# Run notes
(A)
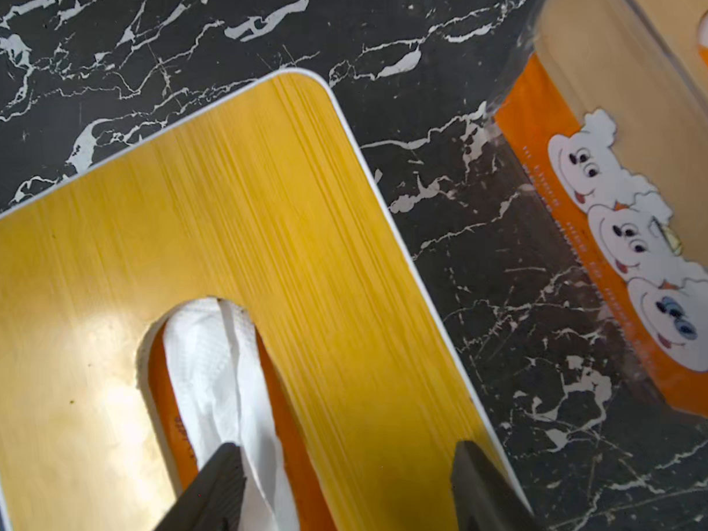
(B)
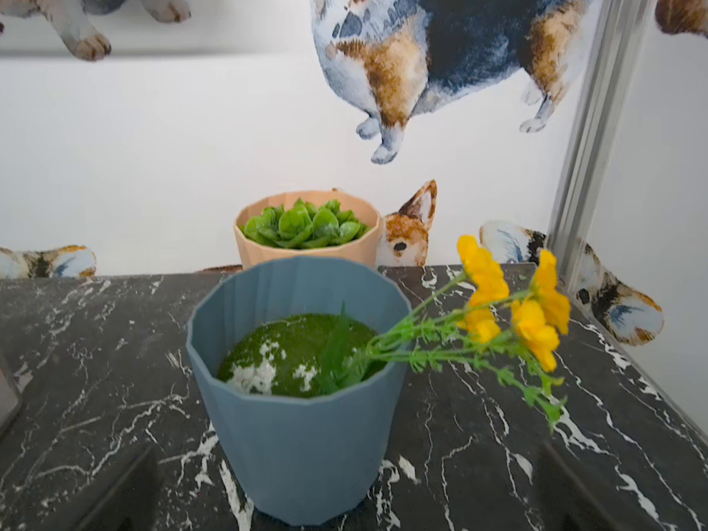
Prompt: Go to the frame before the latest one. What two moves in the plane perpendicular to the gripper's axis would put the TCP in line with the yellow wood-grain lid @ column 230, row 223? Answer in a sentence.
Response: Shift it 3.6 centimetres to the left and 4.0 centimetres up.

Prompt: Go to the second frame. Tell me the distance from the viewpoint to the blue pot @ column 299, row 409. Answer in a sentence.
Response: It's roughly 18.6 centimetres from the lens.

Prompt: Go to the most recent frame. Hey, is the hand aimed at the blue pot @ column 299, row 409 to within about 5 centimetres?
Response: no

